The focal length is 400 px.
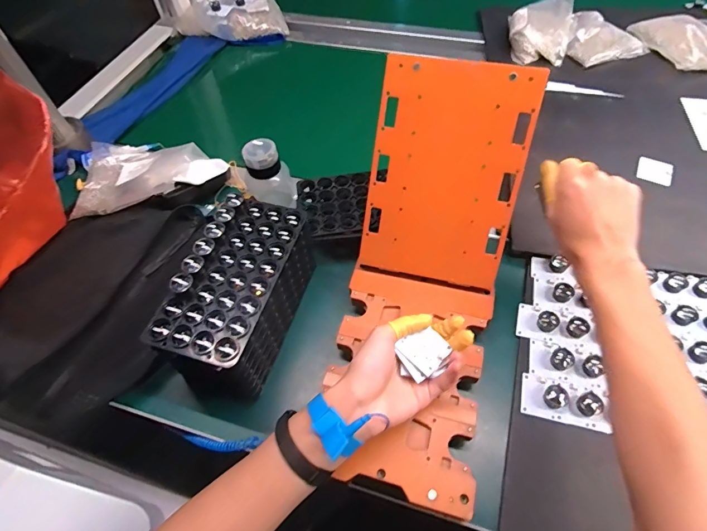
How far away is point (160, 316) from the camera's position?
391 millimetres

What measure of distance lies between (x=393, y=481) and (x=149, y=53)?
98.5cm

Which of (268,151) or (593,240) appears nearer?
(593,240)

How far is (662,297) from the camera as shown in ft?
1.599

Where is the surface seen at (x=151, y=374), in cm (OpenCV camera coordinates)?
(-22.7, 12.3, 44.7)

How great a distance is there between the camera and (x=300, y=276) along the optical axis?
19.55 inches

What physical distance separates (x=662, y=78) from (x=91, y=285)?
0.981 metres

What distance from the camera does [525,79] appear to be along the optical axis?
39.3 cm

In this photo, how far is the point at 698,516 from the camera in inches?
8.94

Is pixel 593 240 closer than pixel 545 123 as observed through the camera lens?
Yes

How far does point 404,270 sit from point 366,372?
0.164m

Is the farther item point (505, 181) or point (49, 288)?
point (49, 288)

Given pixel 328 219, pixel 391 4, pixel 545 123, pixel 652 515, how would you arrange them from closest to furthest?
pixel 652 515 < pixel 328 219 < pixel 545 123 < pixel 391 4

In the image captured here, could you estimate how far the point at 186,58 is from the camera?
0.830m

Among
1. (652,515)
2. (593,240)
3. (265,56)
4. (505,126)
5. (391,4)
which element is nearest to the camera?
(652,515)

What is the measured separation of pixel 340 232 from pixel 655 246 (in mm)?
420

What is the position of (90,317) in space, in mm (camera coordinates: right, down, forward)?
(-315, 63, 476)

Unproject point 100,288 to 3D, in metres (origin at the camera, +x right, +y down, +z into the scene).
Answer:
(-0.319, 0.029, 0.501)

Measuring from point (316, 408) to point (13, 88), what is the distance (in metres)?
0.487

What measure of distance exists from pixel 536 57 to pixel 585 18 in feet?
0.596

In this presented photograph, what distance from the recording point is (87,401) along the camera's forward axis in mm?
457

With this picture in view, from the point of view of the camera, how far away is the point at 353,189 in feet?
1.775

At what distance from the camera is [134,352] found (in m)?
0.471
